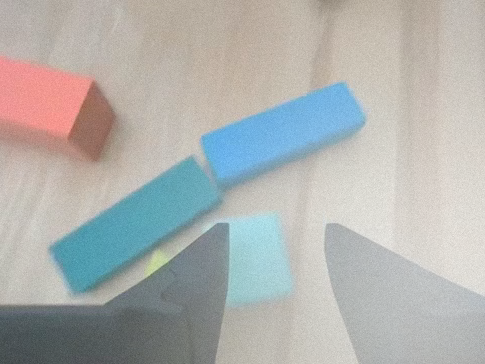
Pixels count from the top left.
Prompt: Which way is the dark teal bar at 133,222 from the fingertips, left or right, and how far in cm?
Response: Just about 5.7cm left.

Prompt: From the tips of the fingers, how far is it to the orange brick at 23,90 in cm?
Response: I'd put it at 12.1cm.

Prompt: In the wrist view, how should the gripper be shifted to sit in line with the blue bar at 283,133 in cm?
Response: You'd go 0.8cm right and 2.6cm up.

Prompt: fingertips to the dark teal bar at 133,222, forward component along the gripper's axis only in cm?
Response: About 2.8cm.

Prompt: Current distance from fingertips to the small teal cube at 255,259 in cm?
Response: Roughly 1.5cm.

